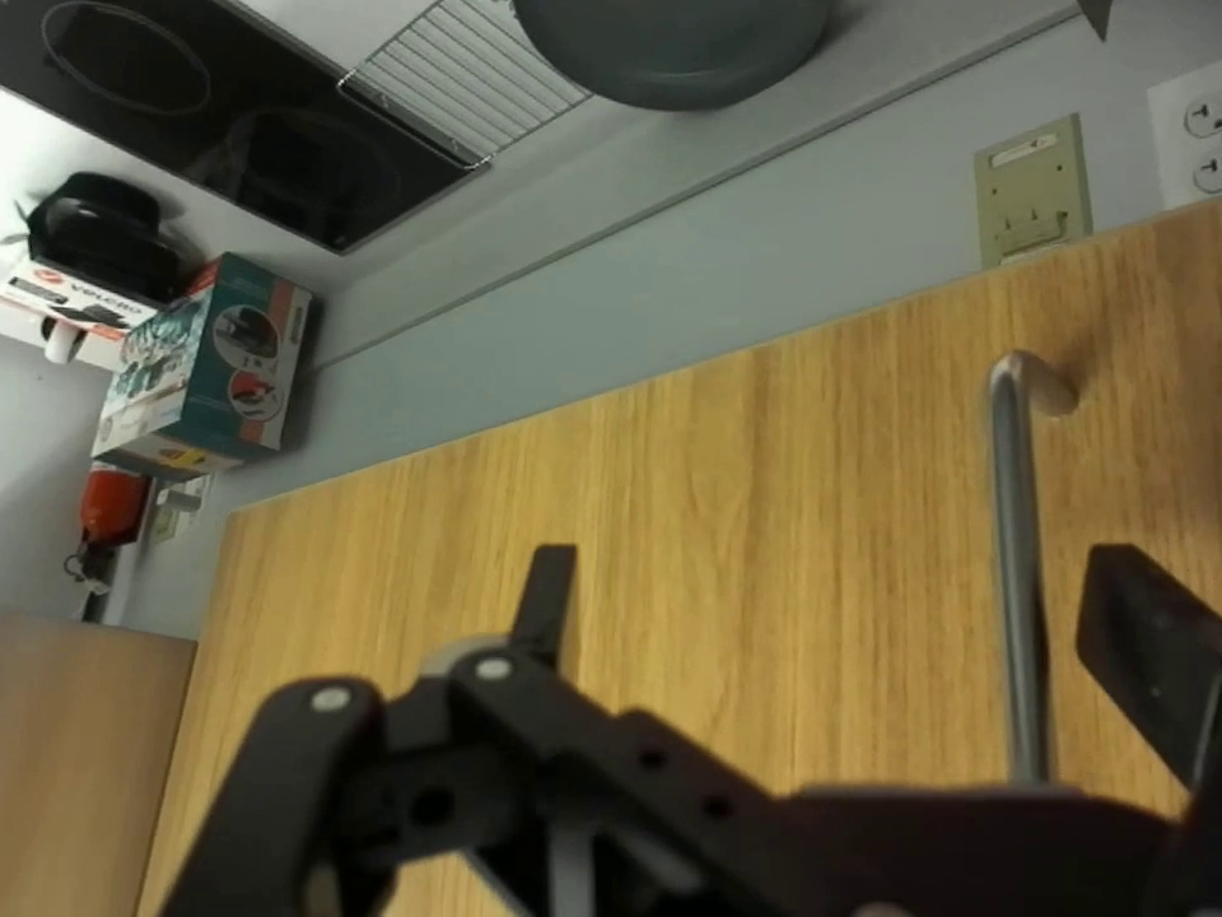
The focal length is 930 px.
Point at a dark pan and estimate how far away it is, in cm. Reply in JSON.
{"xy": [677, 43], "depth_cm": 78.6}
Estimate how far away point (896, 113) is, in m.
0.708
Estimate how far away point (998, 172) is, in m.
0.631
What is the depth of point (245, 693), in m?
0.411
